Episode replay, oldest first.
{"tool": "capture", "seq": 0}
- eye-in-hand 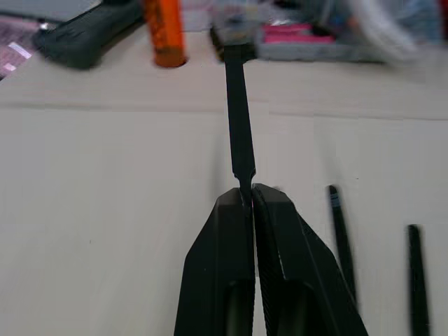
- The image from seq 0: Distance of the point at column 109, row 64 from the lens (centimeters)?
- 39.2 centimetres.
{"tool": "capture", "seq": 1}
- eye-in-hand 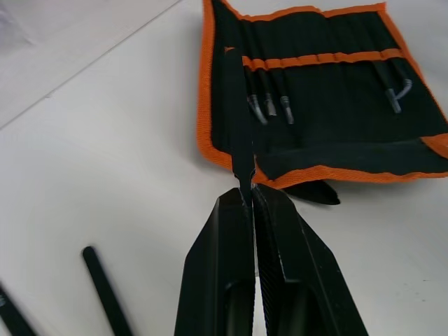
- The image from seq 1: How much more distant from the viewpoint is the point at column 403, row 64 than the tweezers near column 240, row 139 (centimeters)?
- 13.4 centimetres.
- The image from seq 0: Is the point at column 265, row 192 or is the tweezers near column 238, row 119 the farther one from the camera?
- The tweezers near column 238, row 119.
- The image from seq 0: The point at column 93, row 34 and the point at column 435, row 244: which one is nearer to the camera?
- The point at column 435, row 244.
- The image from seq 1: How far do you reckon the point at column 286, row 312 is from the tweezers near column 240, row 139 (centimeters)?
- 6.7 centimetres.
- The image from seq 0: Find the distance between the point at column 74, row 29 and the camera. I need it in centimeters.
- 37.2 centimetres.
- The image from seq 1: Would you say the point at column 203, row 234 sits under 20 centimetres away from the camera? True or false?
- True.
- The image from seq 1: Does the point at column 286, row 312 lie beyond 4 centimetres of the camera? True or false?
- True.
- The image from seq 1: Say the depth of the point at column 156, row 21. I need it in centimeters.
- 28.0 centimetres.
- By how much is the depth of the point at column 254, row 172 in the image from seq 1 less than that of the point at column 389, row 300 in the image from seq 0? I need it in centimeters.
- 5.3 centimetres.
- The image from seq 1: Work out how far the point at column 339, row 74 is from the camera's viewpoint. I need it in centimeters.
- 24.2 centimetres.
